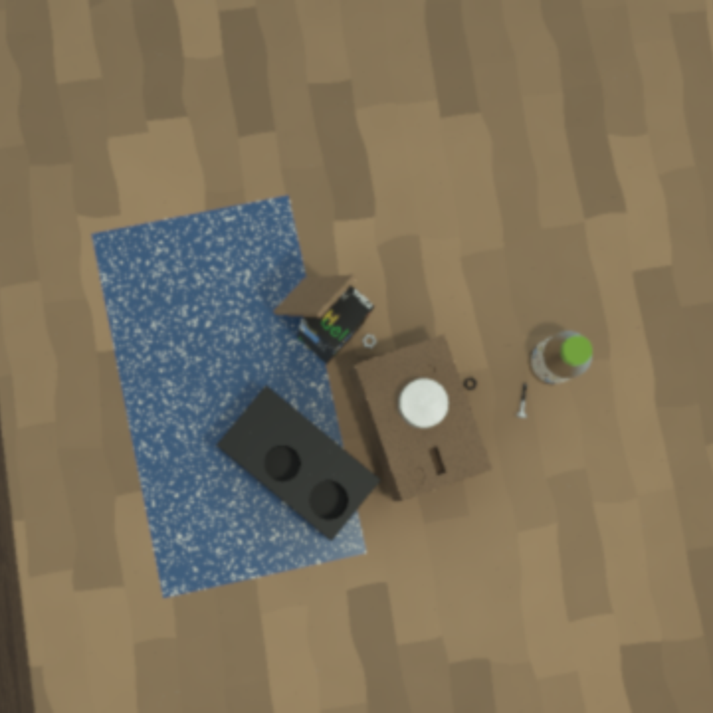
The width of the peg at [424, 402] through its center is 48 millimetres.
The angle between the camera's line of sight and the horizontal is 81 deg.
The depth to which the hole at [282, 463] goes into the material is 35 millimetres.
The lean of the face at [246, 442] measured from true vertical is 90 deg.
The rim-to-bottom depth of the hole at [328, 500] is 37 millimetres.
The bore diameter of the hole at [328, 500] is 41 millimetres.
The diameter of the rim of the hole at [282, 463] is 38 millimetres.
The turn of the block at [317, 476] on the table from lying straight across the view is 39 deg.
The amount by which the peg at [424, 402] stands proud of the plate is 24 millimetres.
